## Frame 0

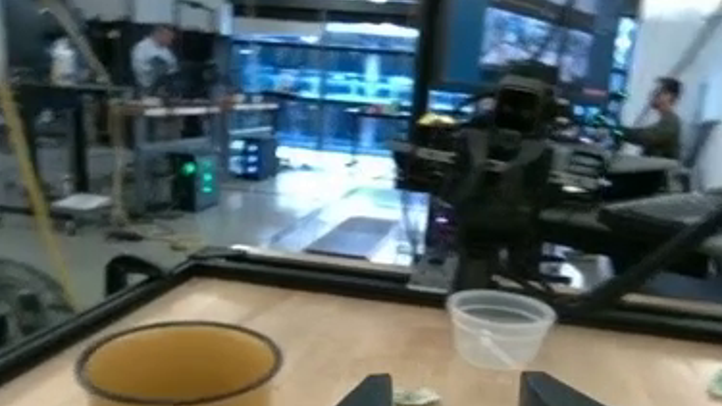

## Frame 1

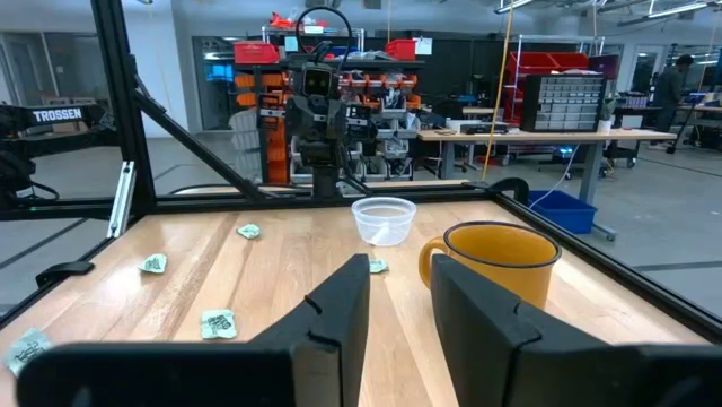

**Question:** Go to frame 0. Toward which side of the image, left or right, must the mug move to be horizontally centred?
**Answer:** right

